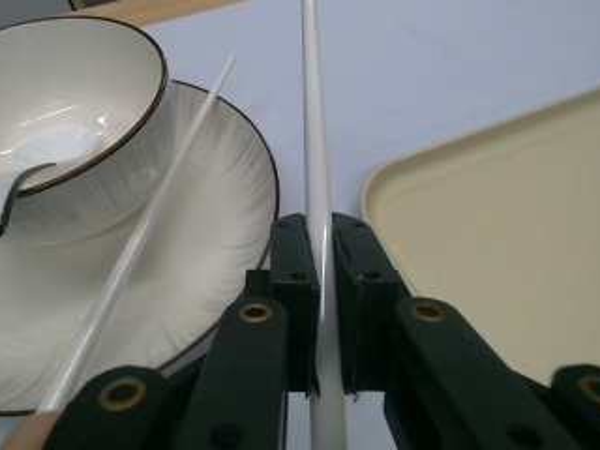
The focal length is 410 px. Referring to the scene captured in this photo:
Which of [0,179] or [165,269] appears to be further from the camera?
[165,269]

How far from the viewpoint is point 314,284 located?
0.251 ft

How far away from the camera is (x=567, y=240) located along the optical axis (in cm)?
20.5

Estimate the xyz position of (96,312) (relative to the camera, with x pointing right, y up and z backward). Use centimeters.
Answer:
(-9.0, -3.8, -17.4)

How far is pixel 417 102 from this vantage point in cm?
26.4

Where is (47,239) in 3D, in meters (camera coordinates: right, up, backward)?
(-0.099, -0.006, -0.153)

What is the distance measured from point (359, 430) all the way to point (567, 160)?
18.8 cm

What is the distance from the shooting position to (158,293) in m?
0.18

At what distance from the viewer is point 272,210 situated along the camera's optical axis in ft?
0.59

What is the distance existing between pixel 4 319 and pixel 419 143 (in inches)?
9.12

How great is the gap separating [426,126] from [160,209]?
164 millimetres

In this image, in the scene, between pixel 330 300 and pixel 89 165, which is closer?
pixel 330 300

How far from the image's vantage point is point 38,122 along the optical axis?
0.20m

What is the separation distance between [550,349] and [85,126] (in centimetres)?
23.9

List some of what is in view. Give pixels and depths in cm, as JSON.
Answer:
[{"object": "ribbed white plate", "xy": [186, 254], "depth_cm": 19.2}]

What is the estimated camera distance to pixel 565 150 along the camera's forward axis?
239 mm

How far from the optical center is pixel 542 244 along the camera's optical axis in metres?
0.20

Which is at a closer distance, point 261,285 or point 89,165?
point 261,285
